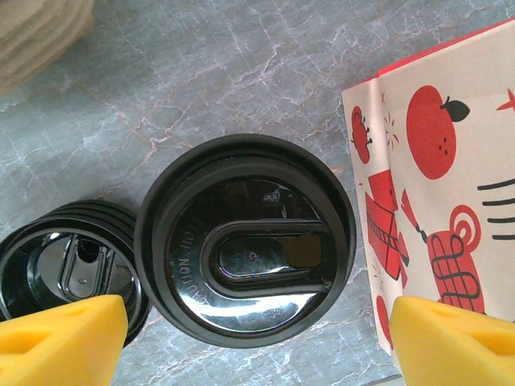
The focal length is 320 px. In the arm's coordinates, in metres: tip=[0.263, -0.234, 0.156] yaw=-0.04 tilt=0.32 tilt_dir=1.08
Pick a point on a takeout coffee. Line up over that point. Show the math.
Takeout coffee: at (245, 260)
Going straight down, the gripper lands at: (248, 275)
Error right in the picture ≈ -0.001 m
Error up in the picture ≈ 0.005 m
Picture right, in the arm's axes = (cos(yaw), sin(yaw)) = (cos(-0.04), sin(-0.04)) = (0.999, -0.040)
Picture up, in the arm's axes = (-sin(yaw), cos(yaw)) = (0.040, 0.999)
Move = error right × picture right + error up × picture up = -0.001 × (0.999, -0.040) + 0.005 × (0.040, 0.999) = (-0.001, 0.005) m
New position = tip + move = (0.263, -0.234) + (-0.001, 0.005) = (0.262, -0.229) m
Distance to move = √((-0.001)² + 0.005²) = 0.005 m
Lined up to begin with (within 0.02 m)? 0.005 < 0.02, so yes
